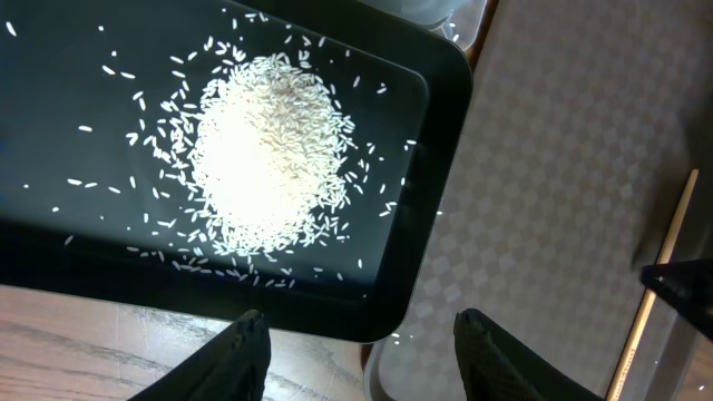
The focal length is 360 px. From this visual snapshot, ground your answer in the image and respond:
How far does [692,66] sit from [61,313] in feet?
1.646

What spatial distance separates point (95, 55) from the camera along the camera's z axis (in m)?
0.200

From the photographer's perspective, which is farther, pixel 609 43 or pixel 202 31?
pixel 609 43

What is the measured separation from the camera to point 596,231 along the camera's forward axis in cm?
30.0

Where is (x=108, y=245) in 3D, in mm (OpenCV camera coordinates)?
(-149, 26, 213)

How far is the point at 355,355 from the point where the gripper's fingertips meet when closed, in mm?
185

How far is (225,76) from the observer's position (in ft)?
0.713

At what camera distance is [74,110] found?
0.660 feet

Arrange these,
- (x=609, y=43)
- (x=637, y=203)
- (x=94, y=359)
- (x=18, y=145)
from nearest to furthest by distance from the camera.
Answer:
(x=18, y=145)
(x=94, y=359)
(x=609, y=43)
(x=637, y=203)

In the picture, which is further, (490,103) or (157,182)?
(490,103)

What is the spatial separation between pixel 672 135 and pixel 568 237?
13.1 centimetres

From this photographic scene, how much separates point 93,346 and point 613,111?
1.340 feet

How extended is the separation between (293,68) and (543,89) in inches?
7.30

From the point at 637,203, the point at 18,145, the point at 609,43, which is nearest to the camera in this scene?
the point at 18,145

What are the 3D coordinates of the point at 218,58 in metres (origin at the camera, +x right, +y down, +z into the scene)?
(-0.084, -0.085, 0.215)

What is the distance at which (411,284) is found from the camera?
0.225m

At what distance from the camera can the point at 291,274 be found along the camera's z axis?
0.242m

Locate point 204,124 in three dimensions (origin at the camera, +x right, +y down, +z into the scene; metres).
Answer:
(-0.094, -0.047, 0.218)

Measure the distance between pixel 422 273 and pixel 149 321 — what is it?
7.24 inches

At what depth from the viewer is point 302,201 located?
0.237 metres

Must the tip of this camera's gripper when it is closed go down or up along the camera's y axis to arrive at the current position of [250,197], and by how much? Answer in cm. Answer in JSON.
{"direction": "up", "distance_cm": 3.6}

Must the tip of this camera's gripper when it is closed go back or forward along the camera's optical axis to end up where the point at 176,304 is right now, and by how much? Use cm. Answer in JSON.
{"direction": "forward", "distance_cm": 9.8}

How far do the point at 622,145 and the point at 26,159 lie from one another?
1.357 feet

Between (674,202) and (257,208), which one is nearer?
(257,208)

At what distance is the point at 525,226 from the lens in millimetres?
282

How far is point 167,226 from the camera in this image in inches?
8.66

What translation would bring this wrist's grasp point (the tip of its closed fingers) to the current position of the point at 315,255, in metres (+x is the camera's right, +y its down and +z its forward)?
(-0.028, 0.003, 0.150)
